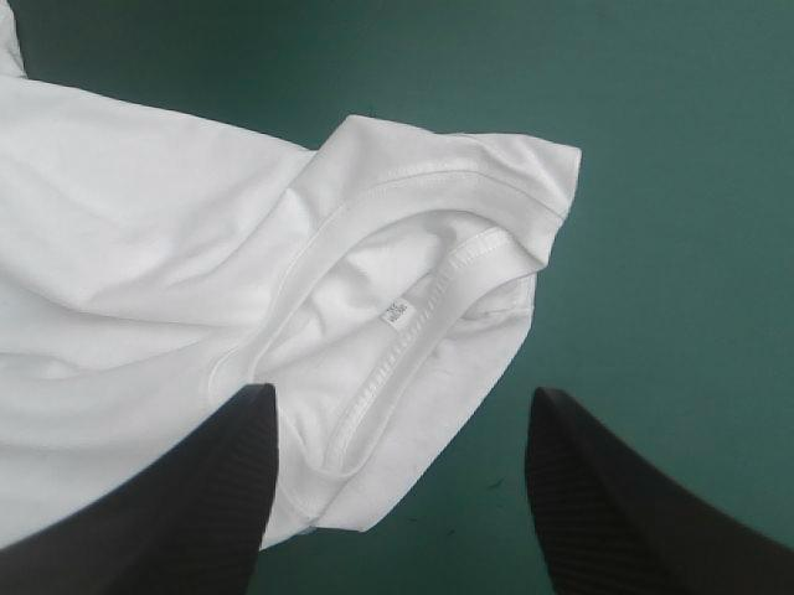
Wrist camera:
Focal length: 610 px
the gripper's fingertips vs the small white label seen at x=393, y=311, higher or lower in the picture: lower
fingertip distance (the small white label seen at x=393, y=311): 0.184m
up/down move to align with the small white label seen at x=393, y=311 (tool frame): down 0.055m
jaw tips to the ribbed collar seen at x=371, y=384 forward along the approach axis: 0.159m
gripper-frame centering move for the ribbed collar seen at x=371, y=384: left 0.014m, down 0.087m
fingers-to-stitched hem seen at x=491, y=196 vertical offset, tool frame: up 0.003m
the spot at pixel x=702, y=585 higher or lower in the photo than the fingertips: lower
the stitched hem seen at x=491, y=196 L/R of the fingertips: right
